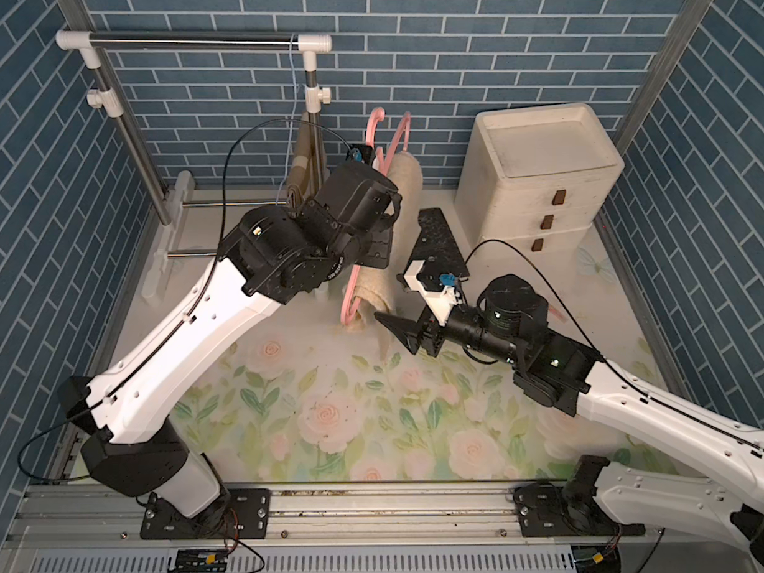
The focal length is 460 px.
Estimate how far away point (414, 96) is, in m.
1.051
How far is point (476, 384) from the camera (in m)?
0.895
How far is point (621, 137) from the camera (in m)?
1.115
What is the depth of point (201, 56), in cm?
98.2
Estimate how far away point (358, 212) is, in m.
0.451
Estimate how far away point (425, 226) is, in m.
1.125
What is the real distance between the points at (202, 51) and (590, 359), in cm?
91.5
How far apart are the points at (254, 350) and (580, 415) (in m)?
0.621
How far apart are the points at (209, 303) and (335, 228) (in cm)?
13.1
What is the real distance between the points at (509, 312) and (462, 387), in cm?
42.1
